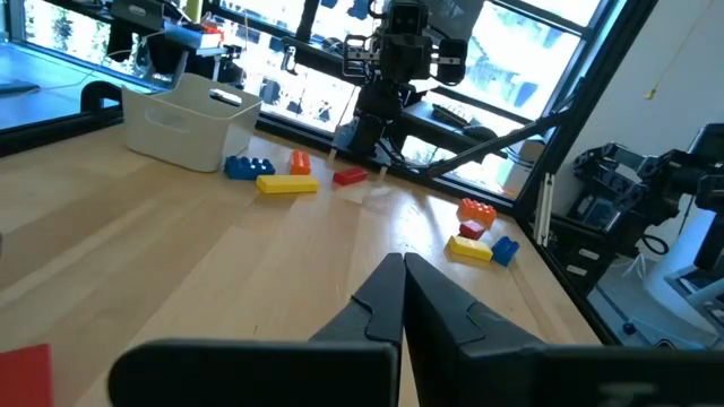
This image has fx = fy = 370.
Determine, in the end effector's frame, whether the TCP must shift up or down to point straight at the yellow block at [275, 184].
down

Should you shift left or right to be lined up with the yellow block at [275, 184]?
left

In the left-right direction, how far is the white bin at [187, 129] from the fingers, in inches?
left: 9.4

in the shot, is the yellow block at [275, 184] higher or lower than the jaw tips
higher

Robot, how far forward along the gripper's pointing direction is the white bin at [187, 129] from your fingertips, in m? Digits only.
0.371

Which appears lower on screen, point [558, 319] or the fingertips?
point [558, 319]

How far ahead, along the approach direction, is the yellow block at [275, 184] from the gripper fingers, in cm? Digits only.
39.4

